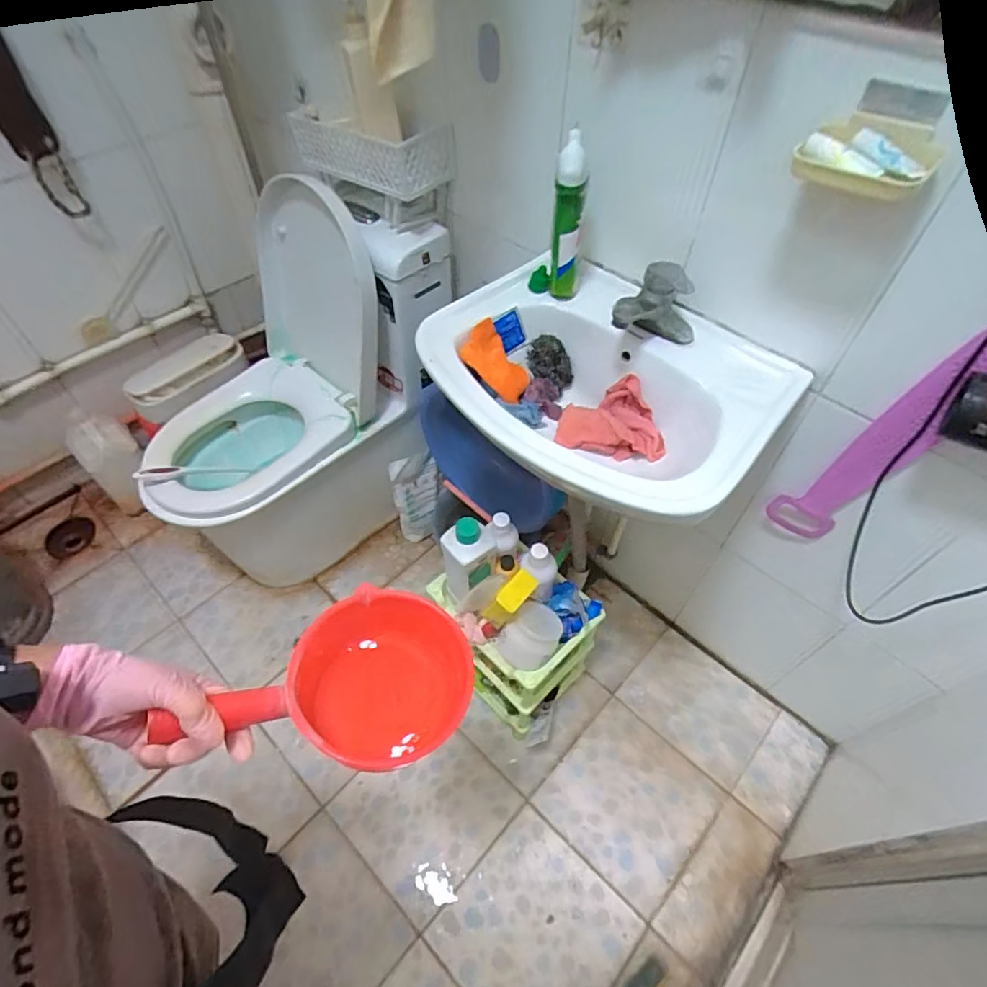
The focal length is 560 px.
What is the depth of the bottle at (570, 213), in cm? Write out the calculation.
Edge pixels: (576, 127), (562, 300)
Real size ≈ 25.7 cm
Size in the image = √((576 − 562)² + (300 − 127)²) = 174 px
Distance from the camera = focal length × real size / size in the image = 560 × 25.7 / 174 = 82.7 cm
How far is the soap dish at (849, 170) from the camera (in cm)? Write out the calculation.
Edge pixels: (799, 144), (934, 172)
Real size ≈ 14.4 cm
Size in the image = √((934 − 799)² + (172 − 144)²) = 138 px
Distance from the camera = focal length × real size / size in the image = 560 × 14.4 / 138 = 58.4 cm
